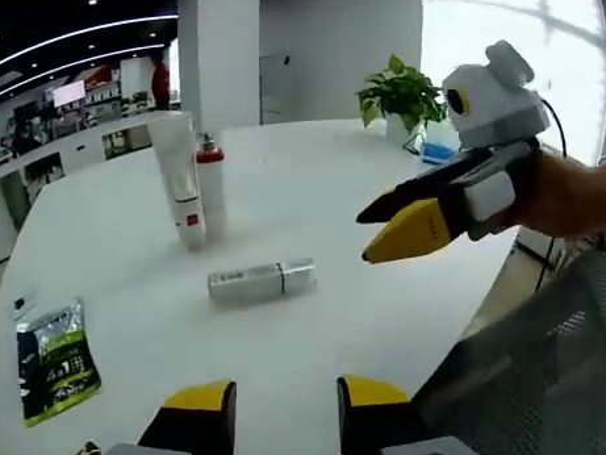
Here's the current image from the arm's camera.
### How far does the camera sit from the surface at (x=230, y=108)? Round it.
2.6m, roughly.

### Of the surface at (x=360, y=61) and the surface at (x=255, y=229), which sits deeper in the scene?
The surface at (x=360, y=61) is farther.

### How far into the scene is the surface at (x=337, y=32), counting from the camera? Round it.
About 2.4m.

